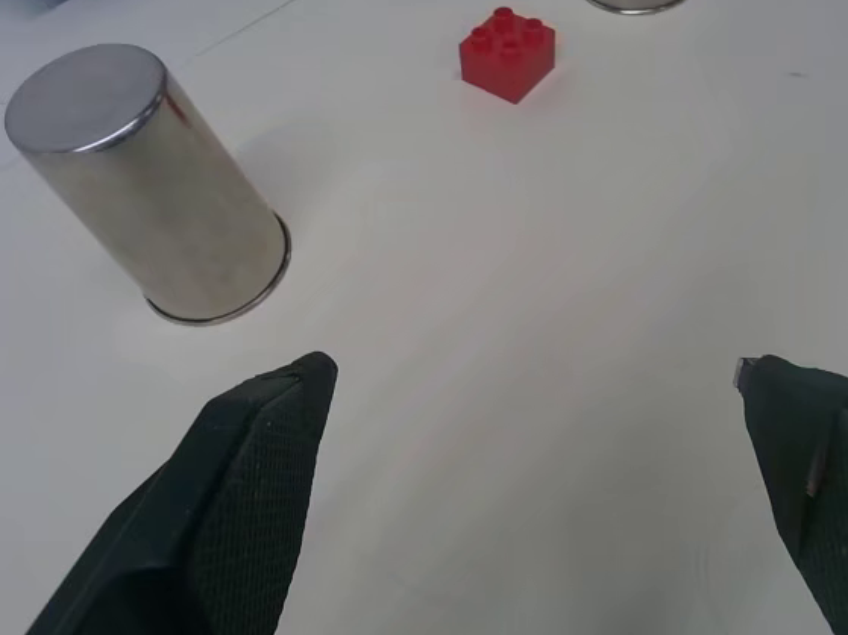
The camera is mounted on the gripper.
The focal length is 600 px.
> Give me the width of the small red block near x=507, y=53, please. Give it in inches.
Best guess: 1.7 in.
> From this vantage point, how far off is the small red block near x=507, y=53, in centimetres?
27.4 cm, roughly.
